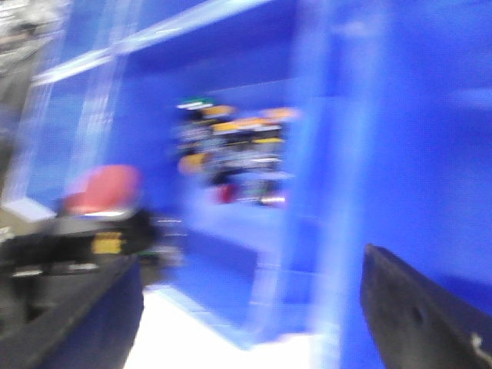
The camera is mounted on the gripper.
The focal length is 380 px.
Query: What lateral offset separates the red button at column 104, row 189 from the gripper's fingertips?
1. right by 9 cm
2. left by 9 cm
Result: 2
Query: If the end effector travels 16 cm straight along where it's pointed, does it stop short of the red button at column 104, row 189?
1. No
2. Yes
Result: 1
